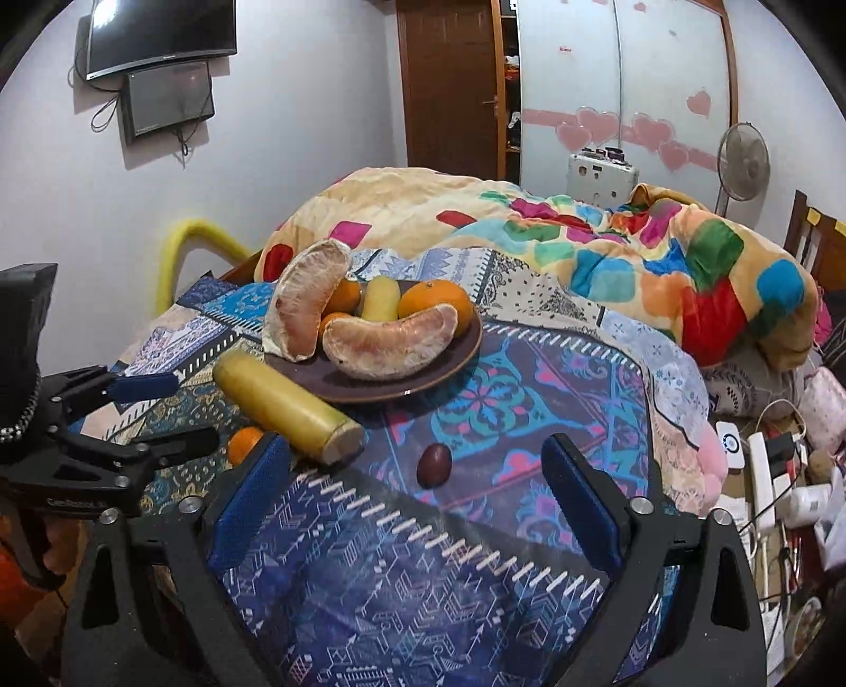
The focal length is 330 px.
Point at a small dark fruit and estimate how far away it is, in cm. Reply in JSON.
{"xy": [434, 465], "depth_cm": 18.5}
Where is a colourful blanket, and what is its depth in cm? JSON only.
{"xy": [635, 254], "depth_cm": 53.3}
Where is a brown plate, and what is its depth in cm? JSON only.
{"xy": [455, 365], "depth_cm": 24.1}
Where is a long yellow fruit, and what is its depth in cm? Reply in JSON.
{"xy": [286, 405], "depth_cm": 18.8}
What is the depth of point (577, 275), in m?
0.492
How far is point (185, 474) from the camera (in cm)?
18.5
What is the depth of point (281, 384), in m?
0.197
